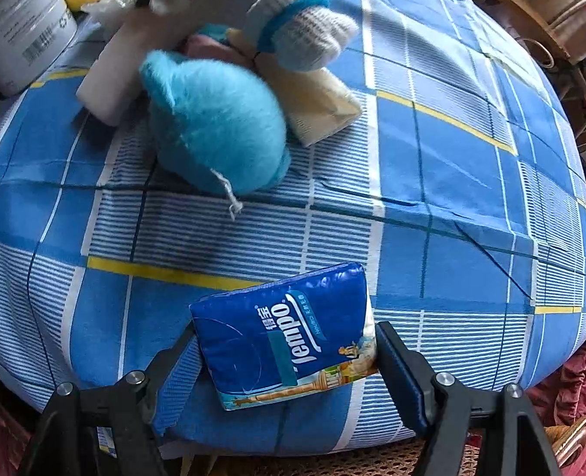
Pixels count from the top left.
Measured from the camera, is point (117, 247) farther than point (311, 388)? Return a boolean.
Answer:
true
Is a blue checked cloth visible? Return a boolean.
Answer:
true
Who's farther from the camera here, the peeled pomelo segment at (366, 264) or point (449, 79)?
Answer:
peeled pomelo segment not visible
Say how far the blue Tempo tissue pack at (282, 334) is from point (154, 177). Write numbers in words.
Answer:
twelve centimetres
